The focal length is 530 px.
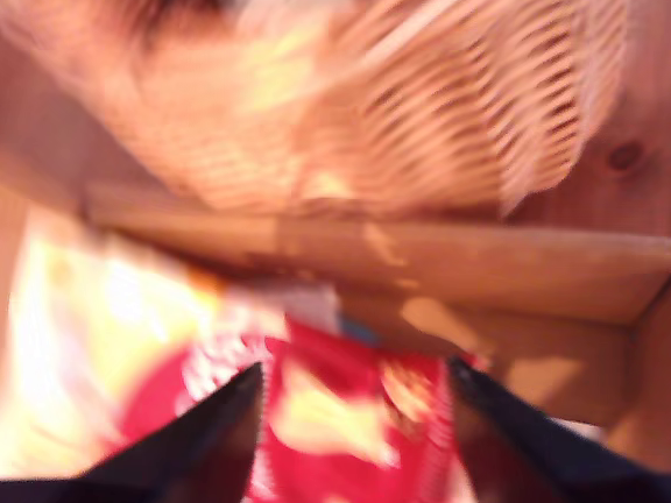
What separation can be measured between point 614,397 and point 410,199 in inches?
3.98

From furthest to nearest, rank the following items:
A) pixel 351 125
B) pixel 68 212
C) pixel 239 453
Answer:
pixel 68 212 → pixel 351 125 → pixel 239 453

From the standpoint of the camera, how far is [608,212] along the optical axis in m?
0.214

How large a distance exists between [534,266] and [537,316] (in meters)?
0.042

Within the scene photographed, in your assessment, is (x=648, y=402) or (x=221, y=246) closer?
(x=648, y=402)

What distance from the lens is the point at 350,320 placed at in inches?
8.64

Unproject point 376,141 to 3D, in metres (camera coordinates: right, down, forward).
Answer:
(0.012, -0.032, 0.154)

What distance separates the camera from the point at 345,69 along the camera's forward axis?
0.132 m

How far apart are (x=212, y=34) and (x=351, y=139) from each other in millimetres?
46

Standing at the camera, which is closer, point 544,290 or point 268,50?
point 268,50

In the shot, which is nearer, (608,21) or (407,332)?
(608,21)

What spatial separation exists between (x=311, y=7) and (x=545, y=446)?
108 millimetres

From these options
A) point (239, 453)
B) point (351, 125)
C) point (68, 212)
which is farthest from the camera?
point (68, 212)

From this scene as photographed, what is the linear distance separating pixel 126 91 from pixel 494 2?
10.8 centimetres

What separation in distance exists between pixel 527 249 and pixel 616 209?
76 mm

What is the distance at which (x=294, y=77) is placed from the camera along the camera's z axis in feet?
0.456

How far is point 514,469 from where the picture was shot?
0.092 meters

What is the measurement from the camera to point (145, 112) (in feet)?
0.543

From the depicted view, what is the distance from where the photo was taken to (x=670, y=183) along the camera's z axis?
0.698 ft

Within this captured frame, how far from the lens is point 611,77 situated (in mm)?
150

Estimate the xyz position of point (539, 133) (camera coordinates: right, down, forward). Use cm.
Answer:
(5.9, -3.4, 15.4)

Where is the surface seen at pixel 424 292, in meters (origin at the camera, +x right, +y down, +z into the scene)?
(0.036, 0.017, 0.213)

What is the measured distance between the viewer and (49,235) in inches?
7.88
